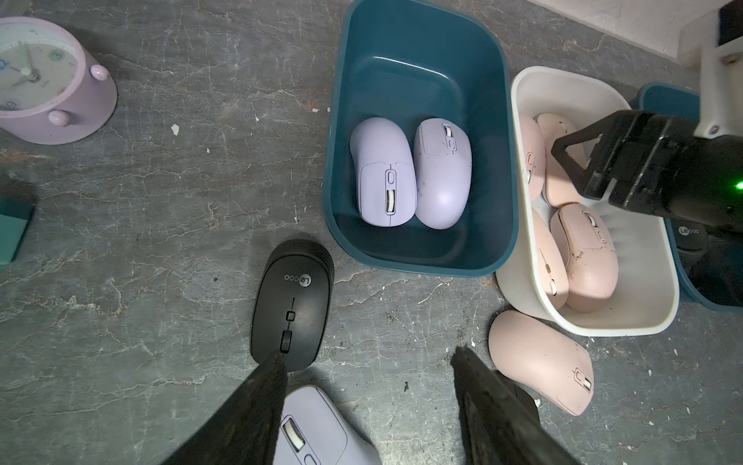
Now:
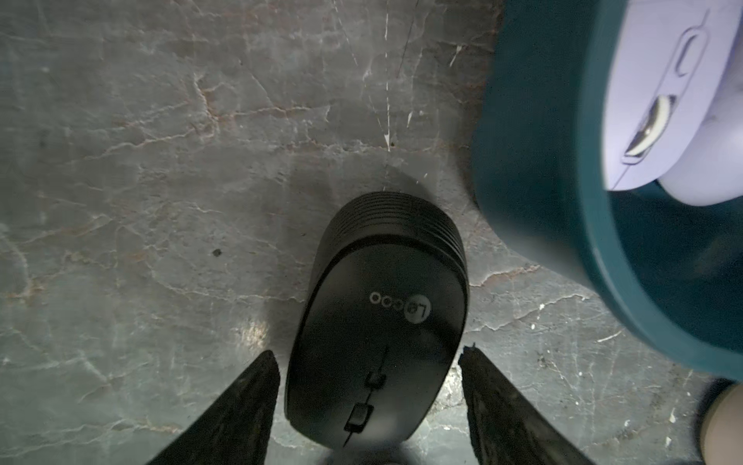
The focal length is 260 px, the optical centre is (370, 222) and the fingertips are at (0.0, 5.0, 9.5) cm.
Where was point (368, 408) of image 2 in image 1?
[289, 333]
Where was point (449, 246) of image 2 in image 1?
[323, 258]
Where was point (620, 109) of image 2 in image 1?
[375, 196]
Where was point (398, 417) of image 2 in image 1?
[305, 338]
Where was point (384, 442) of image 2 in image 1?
[302, 360]
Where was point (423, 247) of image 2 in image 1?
[306, 255]
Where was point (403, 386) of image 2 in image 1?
[304, 318]
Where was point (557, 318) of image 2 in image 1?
[393, 293]
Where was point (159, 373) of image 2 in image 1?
[182, 348]
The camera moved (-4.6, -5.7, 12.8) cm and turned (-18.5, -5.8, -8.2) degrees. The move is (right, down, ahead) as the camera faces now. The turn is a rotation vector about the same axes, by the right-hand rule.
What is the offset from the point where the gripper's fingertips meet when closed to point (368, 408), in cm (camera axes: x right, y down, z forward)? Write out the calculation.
Same point in image 1: (289, 333)
Lens distortion: small
With the camera's turn undone = (289, 333) rotated by (18.5, 5.8, 8.2) degrees = (314, 232)
Disparity in y = 232 − 408 = -176 px
Pixels from centre = 232 − 222 = 10 px
Depth = (focal length × move down − pixels from centre × move ahead) ÷ disparity = (260 × (-5.7) − 10 × 12.8) ÷ (-176) = (-1482 − 128) ÷ (-176) = -1610 ÷ (-176) = 9.1 cm
Right of the camera ≈ -0.1 cm
Down from the camera ≈ 6.1 cm
From the fingertips = (right, down, depth) − fingertips = (-0.1, 6.1, 9.1) − (0.0, 5.0, 9.5) = (-0.1, 1.1, -0.4) cm
Between the fingers? yes
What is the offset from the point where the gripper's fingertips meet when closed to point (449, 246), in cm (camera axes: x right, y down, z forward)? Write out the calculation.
Same point in image 1: (323, 258)
Lens distortion: small
With the camera's turn undone = (323, 258) rotated by (18.5, 5.8, 8.2) degrees = (351, 168)
Disparity in x = 351 − 449 = -98 px
Pixels from centre = 351 − 370 = -19 px
Depth = (focal length × move right − pixels from centre × move ahead) ÷ disparity = (260 × (-4.6) − (-19) × 12.8) ÷ (-98) = (-1196 − (-243.2)) ÷ (-98) = -952.8 ÷ (-98) = 9.7 cm
Right of the camera = (x − centre x) × depth ÷ focal length = (449 − 370) × 9.7 ÷ 260 = 2.9 cm
Down from the camera = (y − centre y) × depth ÷ focal length = (246 − 222) × 9.7 ÷ 260 = 0.9 cm
From the fingertips = (right, down, depth) − fingertips = (2.9, 0.9, 9.7) − (0.0, 5.0, 9.5) = (2.9, -4.1, 0.2) cm
Between the fingers? no
